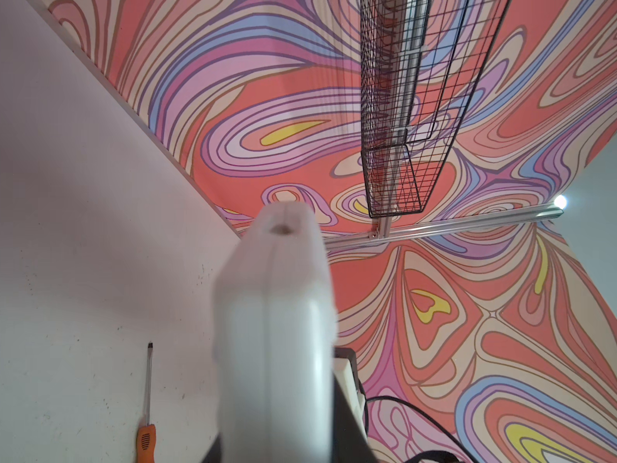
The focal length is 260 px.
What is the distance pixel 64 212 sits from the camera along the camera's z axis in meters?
0.279

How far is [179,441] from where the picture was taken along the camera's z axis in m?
0.415

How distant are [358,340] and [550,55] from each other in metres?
0.704

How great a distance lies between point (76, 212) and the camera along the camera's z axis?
0.294 meters

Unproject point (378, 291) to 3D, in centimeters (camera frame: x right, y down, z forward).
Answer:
(21.4, 17.2, 83.0)

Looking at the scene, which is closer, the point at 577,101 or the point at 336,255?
the point at 577,101

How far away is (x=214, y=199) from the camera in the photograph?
67.3 centimetres

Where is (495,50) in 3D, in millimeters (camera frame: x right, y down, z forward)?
(306, -279, 450)

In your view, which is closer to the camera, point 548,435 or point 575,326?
point 548,435

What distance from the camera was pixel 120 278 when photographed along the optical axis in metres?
0.344

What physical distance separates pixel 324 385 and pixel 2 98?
390mm

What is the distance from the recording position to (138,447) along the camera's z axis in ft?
1.080

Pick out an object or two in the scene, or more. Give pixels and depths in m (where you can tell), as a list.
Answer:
- table (35, 241): 0.246 m
- remote control (274, 321)
- screwdriver (147, 436): 0.336 m

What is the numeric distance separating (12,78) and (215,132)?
0.289 m

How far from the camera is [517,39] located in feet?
1.449

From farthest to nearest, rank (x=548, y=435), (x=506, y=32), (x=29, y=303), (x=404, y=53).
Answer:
(x=548, y=435) → (x=506, y=32) → (x=404, y=53) → (x=29, y=303)

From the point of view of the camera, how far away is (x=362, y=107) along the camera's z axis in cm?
49.6

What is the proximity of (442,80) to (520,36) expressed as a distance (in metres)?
0.117
